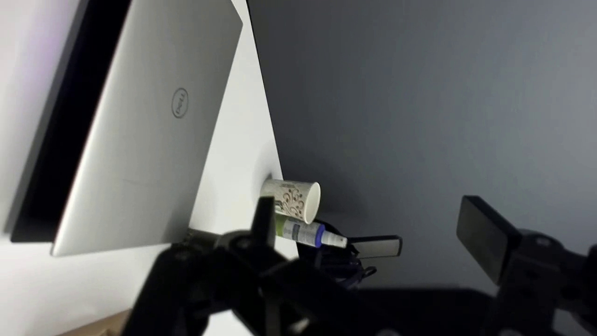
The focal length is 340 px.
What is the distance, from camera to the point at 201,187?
1.836 feet

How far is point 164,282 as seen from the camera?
95mm

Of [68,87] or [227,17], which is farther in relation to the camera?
[227,17]

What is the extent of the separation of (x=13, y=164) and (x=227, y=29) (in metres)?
0.318

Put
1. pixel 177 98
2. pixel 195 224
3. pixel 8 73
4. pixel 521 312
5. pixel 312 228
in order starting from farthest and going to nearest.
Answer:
pixel 312 228 → pixel 195 224 → pixel 177 98 → pixel 8 73 → pixel 521 312

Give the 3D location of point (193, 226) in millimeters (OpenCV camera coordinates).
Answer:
(-175, 93, 558)

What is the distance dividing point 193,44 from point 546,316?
436 mm

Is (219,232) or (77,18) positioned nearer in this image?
(77,18)

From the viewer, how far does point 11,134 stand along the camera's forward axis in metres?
0.294

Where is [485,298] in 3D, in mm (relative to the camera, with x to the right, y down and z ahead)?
(49, 34, 90)

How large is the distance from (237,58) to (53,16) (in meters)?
0.302

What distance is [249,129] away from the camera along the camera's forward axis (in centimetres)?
66.9

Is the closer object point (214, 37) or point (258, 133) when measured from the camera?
point (214, 37)

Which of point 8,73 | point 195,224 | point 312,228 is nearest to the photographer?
point 8,73

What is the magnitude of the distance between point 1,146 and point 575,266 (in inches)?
15.27

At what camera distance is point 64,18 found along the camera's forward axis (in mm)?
316

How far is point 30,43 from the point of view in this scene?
11.60 inches

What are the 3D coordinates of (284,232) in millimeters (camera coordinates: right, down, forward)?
(-36, 143, 775)

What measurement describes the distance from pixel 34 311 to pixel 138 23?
11.83 inches

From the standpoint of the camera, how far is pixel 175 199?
0.456m

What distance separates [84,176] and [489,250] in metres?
0.312

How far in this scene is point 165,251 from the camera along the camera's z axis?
0.358 feet

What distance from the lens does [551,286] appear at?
8.7 cm
